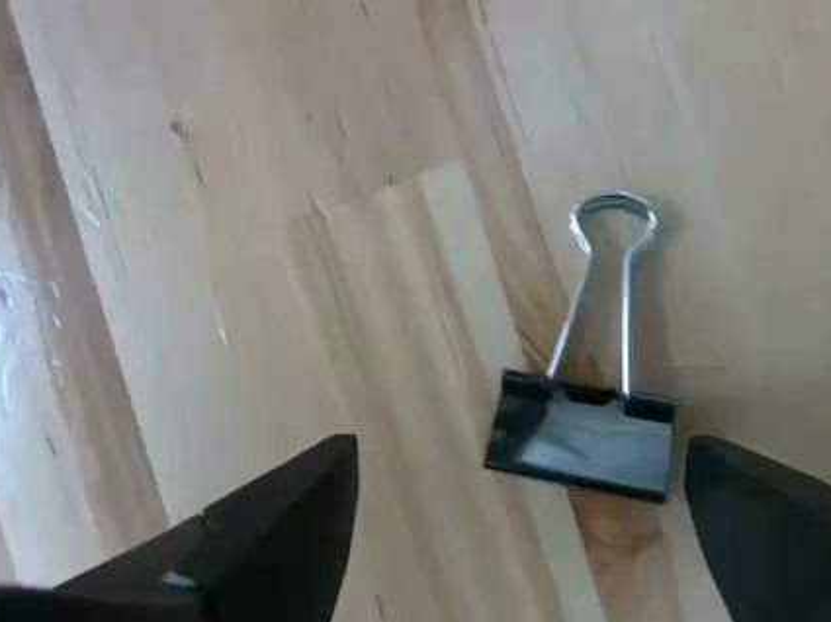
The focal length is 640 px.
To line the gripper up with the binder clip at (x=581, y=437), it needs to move 1 cm to the right.
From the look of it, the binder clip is 12 cm from the camera.
